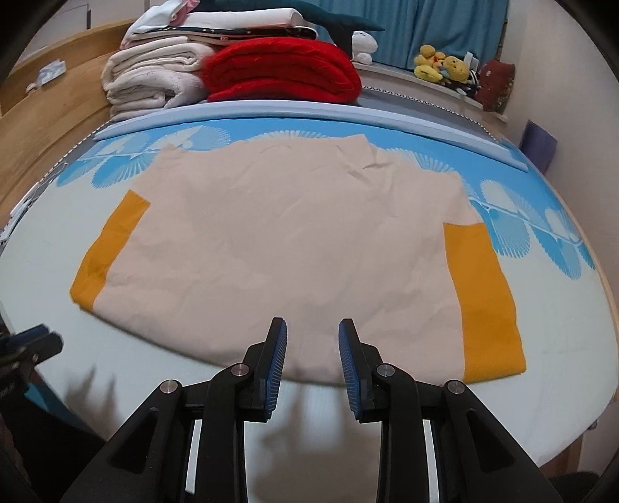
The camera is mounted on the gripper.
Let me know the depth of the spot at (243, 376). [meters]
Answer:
0.073 m
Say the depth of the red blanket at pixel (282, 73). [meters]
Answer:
0.613 m
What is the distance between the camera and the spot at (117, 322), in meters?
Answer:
0.200 m
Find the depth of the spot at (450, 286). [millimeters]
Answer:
265 mm
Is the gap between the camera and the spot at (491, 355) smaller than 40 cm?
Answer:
yes
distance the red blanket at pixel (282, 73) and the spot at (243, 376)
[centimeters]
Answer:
86.2 cm
